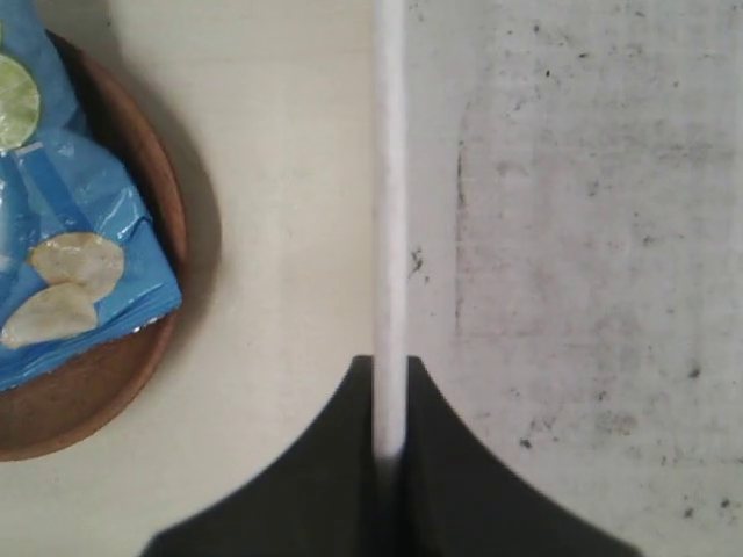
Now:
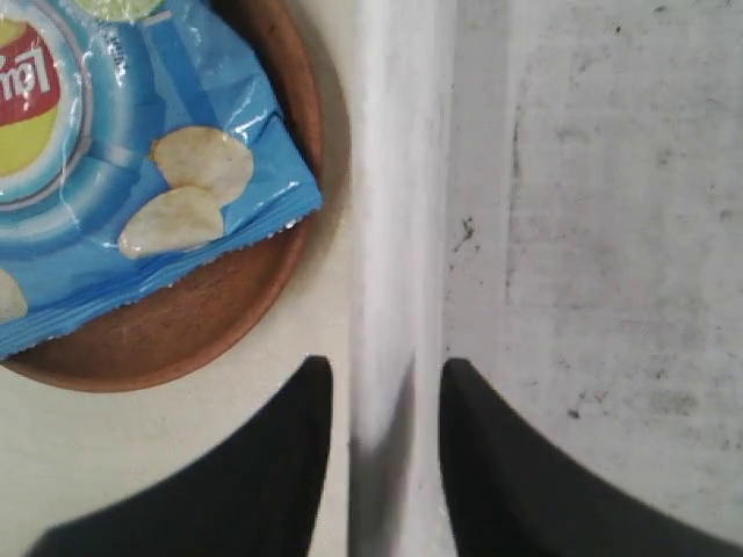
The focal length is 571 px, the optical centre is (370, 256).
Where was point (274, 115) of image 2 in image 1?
[143, 219]
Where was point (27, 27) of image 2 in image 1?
out of view
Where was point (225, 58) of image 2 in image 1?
[96, 176]
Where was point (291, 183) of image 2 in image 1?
[156, 284]
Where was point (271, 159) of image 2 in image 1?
[139, 258]
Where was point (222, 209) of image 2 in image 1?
[95, 304]
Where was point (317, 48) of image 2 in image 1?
[188, 153]
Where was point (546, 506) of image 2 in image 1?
on the gripper
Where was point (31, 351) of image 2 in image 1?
out of view
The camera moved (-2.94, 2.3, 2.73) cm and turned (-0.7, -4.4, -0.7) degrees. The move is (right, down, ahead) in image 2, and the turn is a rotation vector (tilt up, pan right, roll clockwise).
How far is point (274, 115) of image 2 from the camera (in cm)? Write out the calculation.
Same point in image 1: (143, 219)
Lens distortion: small
With the camera's turn undone = (143, 219) rotated by (0.7, 4.4, 0.7) degrees = (193, 211)
Shift in y = 211 − 115 = 96 px
Pixels from centre = 211 − 256 = -45 px
Depth = (focal length × move down − pixels from centre × move ahead) / shift = (571 × 2.3 − (-45) × 2.73) / 96 = (1313.3 − (-122.85)) / 96 = 1436.15 / 96 = 15.0 cm
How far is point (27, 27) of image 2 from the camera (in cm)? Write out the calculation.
Same point in image 1: out of view, so can't triangulate
Depth by eye ≈ 13.2 cm
